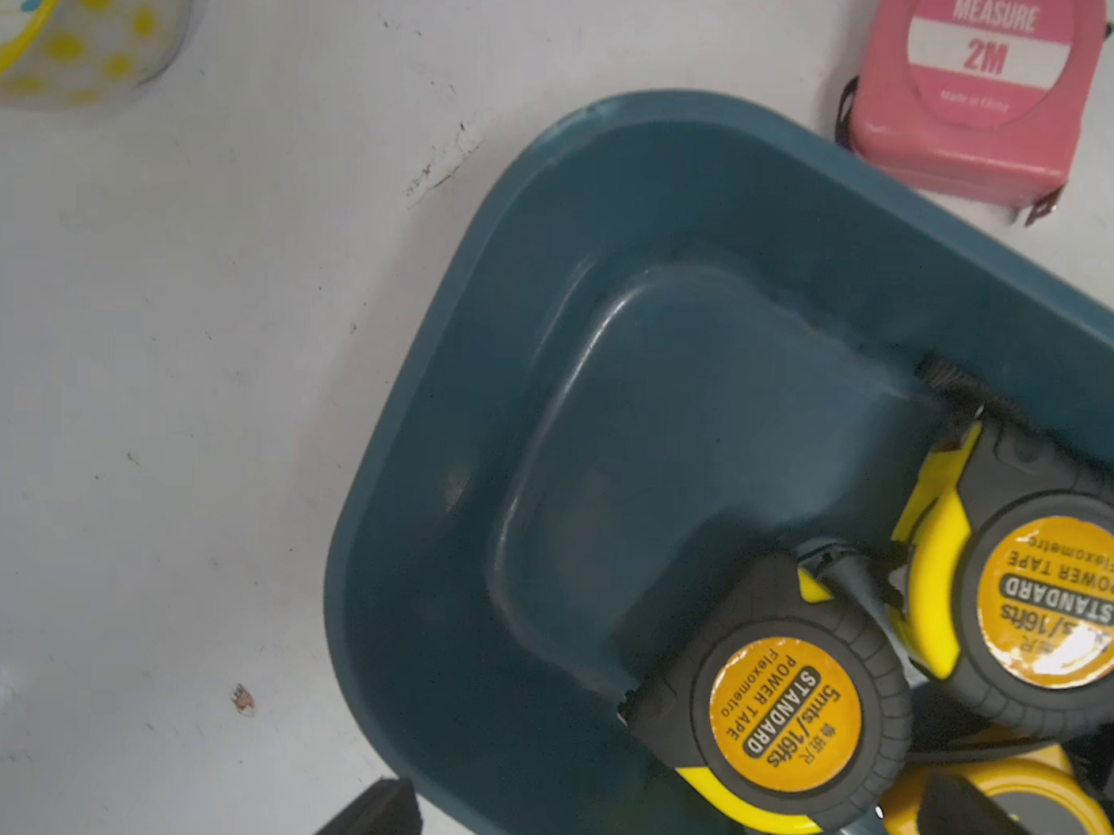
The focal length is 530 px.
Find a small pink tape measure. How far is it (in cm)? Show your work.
Location: (970, 90)
Edge pixels: (869, 47), (1083, 107)
Size in pixels = √((1083 - 869)² + (107 - 47)²) = 222 px
Real size ≈ 5.8 cm
Depth = focal length · real size / size in pixels = 530 · 5.8 / 222 = 13.8 cm
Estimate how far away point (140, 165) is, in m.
0.200
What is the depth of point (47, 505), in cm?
22.1
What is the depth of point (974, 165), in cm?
15.0
